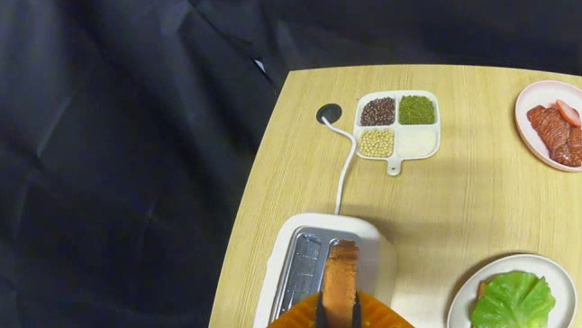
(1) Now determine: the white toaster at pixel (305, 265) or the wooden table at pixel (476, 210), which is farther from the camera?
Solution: The wooden table
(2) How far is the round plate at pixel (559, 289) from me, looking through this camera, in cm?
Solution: ~24.8 cm
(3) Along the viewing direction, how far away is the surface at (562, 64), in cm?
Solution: ~43.3 cm
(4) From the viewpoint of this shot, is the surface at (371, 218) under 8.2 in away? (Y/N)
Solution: N
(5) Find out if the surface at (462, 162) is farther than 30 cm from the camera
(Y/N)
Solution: Y
